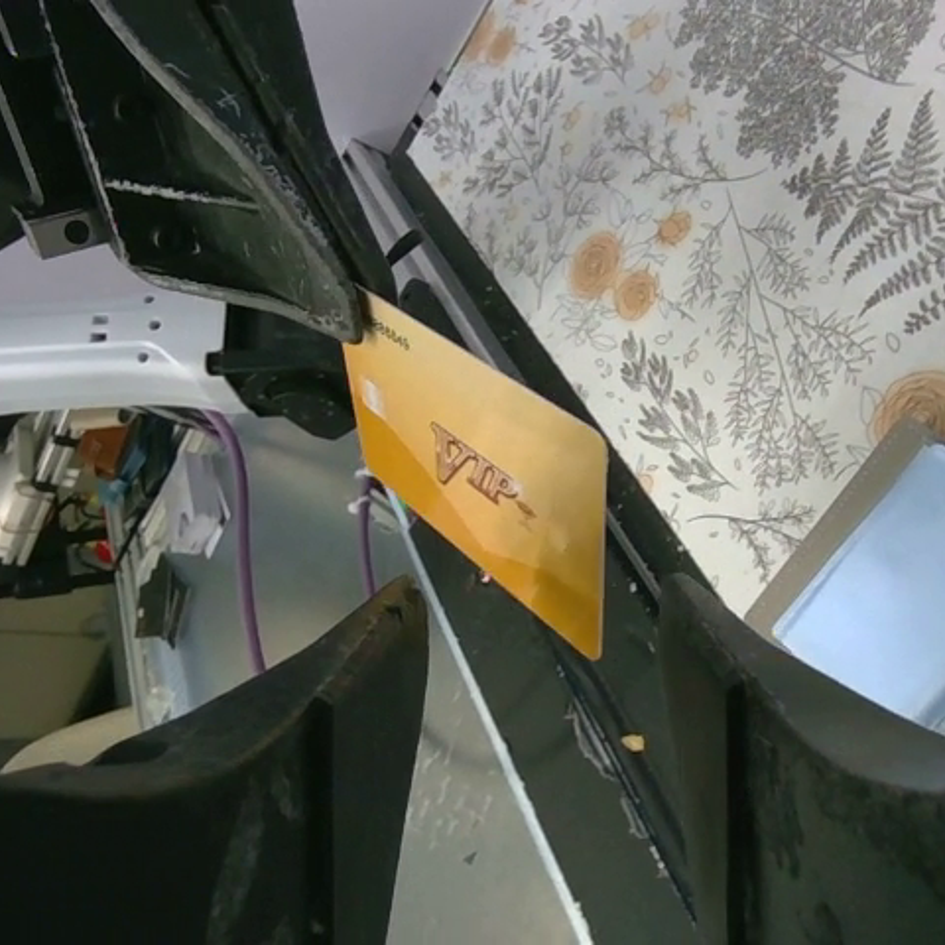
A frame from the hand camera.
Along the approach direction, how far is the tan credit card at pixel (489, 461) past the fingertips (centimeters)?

2.6

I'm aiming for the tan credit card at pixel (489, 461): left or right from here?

left

